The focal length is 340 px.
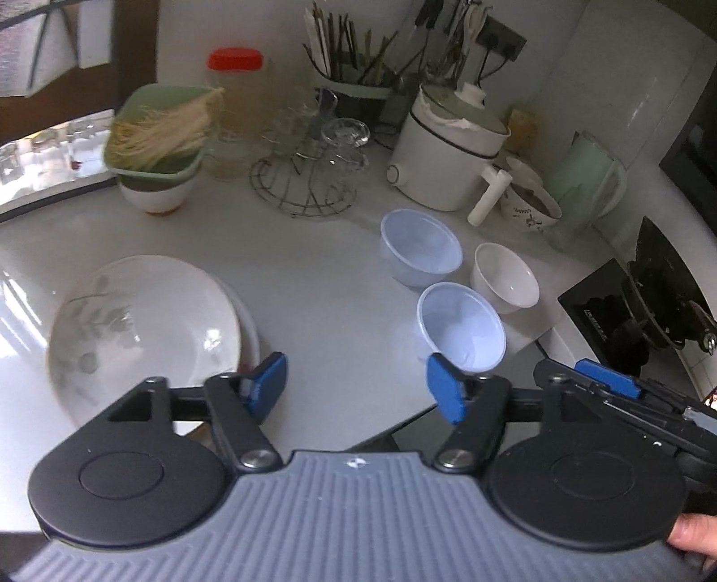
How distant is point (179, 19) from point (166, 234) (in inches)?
14.02

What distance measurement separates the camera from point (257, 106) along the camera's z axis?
425mm

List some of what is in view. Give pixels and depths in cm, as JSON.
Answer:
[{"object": "white counter", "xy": [314, 278], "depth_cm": 40.1}, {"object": "stacked plates", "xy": [144, 327], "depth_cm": 28.0}]

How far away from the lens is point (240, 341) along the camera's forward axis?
10.49 inches

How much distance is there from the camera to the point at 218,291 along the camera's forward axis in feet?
0.947

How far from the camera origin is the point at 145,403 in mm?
81

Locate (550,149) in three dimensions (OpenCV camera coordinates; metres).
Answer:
(0.646, -0.453, 0.944)

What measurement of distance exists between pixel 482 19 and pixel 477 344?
0.603 m

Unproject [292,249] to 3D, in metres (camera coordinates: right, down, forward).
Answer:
(-0.084, -0.044, 0.419)

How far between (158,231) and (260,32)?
14.79 inches

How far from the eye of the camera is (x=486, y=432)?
0.229 ft

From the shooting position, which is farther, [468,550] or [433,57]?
[433,57]

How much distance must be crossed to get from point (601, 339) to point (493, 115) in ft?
1.476

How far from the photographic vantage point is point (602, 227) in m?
0.859

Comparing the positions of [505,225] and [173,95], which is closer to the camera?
[173,95]

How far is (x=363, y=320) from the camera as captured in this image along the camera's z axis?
38.4cm

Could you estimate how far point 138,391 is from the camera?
0.267ft

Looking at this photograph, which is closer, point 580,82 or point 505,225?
point 505,225
